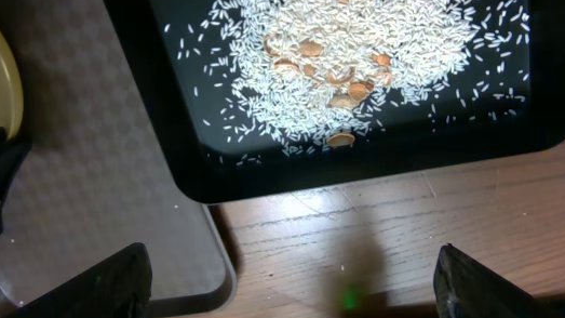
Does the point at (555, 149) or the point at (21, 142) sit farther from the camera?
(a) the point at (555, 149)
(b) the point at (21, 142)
(b) the point at (21, 142)
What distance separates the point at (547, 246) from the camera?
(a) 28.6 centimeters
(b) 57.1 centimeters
(a) 28.6 centimeters
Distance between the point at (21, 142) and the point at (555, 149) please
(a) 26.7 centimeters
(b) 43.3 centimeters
(b) 43.3 centimeters
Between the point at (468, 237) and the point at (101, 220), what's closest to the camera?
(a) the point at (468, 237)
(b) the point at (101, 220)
(a) the point at (468, 237)
